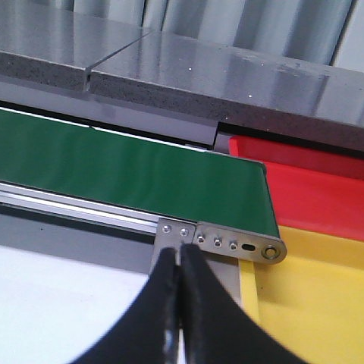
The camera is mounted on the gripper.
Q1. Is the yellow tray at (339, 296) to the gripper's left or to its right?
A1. right

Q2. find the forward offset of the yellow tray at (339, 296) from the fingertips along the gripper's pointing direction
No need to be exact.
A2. 0.21 m

